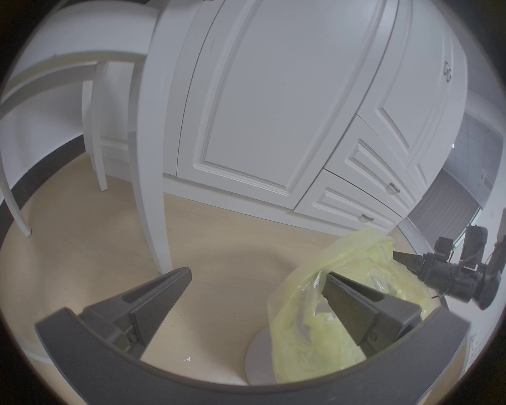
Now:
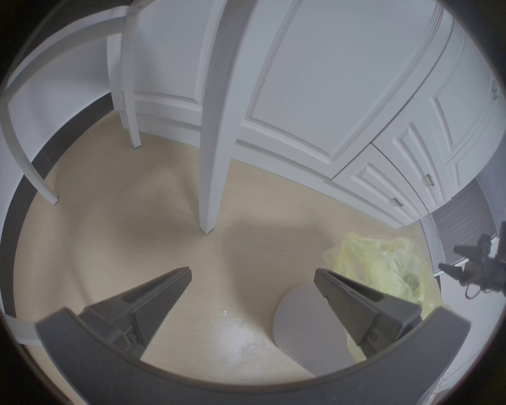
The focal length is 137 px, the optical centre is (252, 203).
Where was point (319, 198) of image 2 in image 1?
[285, 230]
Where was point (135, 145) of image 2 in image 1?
[102, 188]
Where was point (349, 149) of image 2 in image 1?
[303, 178]
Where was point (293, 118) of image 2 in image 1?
[244, 158]
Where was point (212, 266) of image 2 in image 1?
[172, 310]
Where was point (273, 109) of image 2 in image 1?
[224, 151]
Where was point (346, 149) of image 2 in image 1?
[300, 179]
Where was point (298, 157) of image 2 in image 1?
[255, 194]
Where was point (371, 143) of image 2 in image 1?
[324, 168]
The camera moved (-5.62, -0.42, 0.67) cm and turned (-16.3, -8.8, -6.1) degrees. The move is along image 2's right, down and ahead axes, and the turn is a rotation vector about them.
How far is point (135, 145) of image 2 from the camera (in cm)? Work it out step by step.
Same point in image 1: (102, 188)
Lens distortion: too large to triangulate
Depth ≈ 33.2 cm
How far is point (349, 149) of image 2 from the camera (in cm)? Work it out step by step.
Same point in image 1: (303, 178)
Lens distortion: too large to triangulate
Depth ≈ 33.0 cm
